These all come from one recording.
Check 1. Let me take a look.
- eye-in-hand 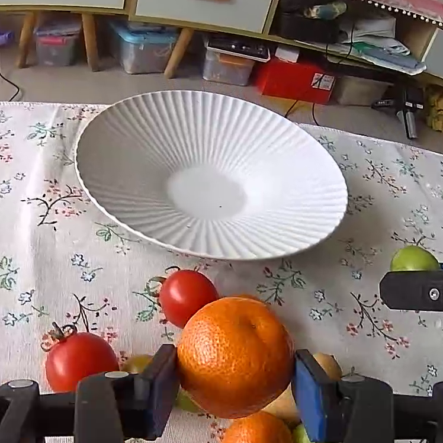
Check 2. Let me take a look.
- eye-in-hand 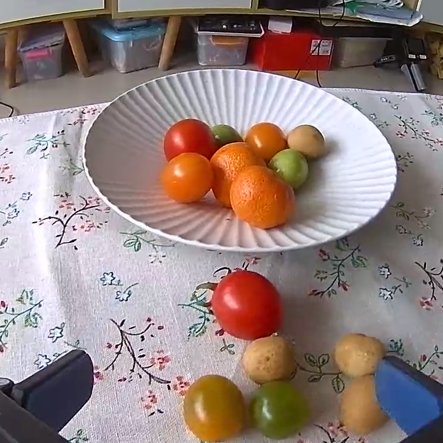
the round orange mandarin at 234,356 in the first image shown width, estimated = 1.5 inches
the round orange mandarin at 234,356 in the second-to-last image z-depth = 5.1 inches
